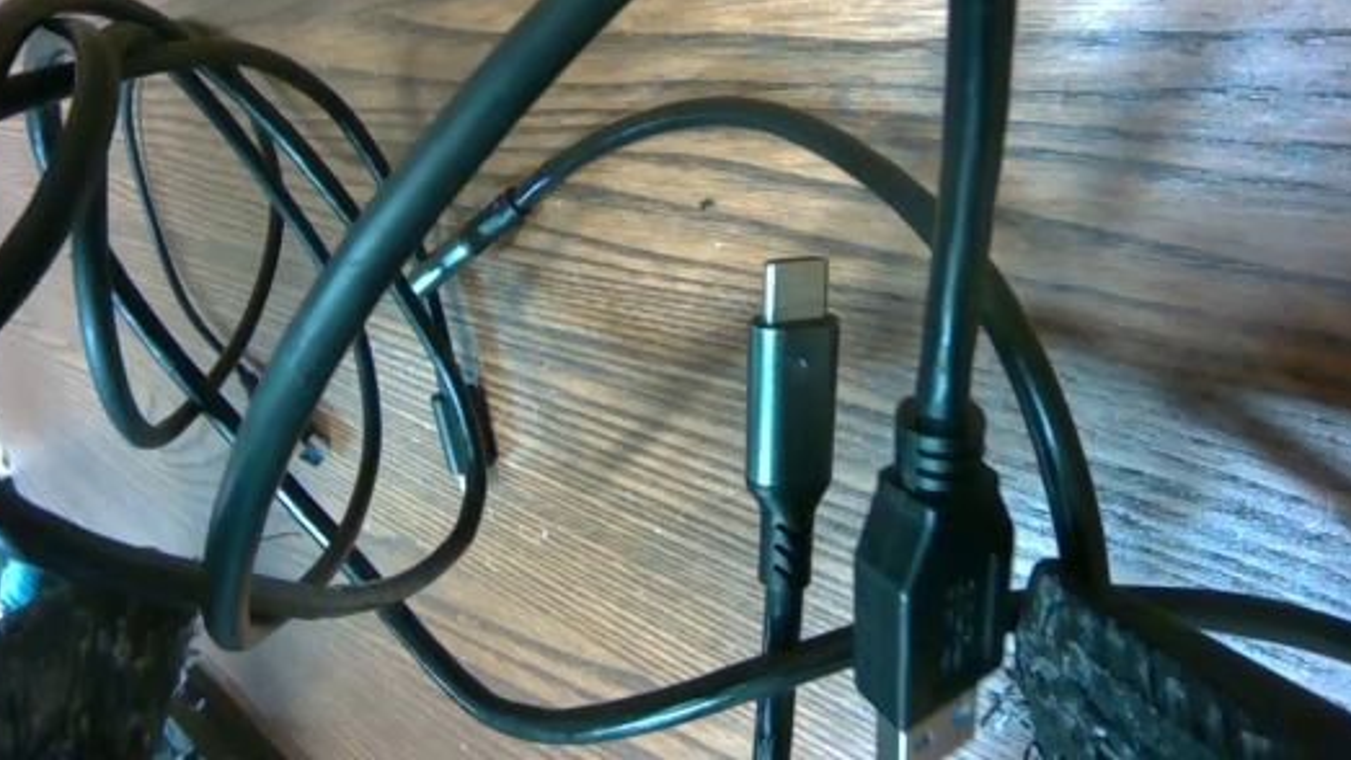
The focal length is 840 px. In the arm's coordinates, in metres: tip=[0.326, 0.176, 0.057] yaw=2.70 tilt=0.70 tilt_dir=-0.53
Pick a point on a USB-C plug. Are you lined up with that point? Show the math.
USB-C plug: pixel (791, 360)
Where the gripper would land if lowered straight down: (867, 387)
Gap right in the image ≈ 0.007 m (measured parallel to the ground, though from here the point appears left of the landing spot)
Gap up in the image ≈ 0.023 m
Image right, in the arm's axes = (cos(yaw), sin(yaw)) = (cos(2.70), sin(2.70)) = (-0.904, 0.427)
Image up, in the arm's axes = (-sin(yaw), cos(yaw)) = (-0.427, -0.904)
Move = gap right * image right + gap up * image up = 0.007 * (-0.904, 0.427) + 0.023 * (-0.427, -0.904) = (-0.016, -0.018) m
New position = tip + move = (0.326, 0.176) + (-0.016, -0.018) = (0.310, 0.158) m
Length of the move = sqrt((-0.016)^2 + (-0.018)^2) = 0.024 m
Lined up (within 0.02 m)? 0.024 >= 0.02, so no
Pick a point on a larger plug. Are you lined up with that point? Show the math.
Larger plug: pixel (928, 580)
Where the gripper would land if lowered straight down: (867, 387)
Gap right in the image ≈ 0.029 m
Gap up in the image ≈ 0.009 m (measured parallel to the ground, though from here the point appears below the landing spot)
Image right, in the arm's axes = (cos(yaw), sin(yaw)) = (cos(2.70), sin(2.70)) = (-0.904, 0.427)
Image up, in the arm's axes = (-sin(yaw), cos(yaw)) = (-0.427, -0.904)
Move = gap right * image right + gap up * image up = 0.029 * (-0.904, 0.427) + 0.009 * (-0.427, -0.904) = (-0.030, 0.004) m
New position = tip + move = (0.326, 0.176) + (-0.030, 0.004) = (0.296, 0.180) m
Length of the move = sqrt((-0.030)^2 + 0.004^2) = 0.030 m
Lined up (within 0.02 m)? 0.030 >= 0.02, so no
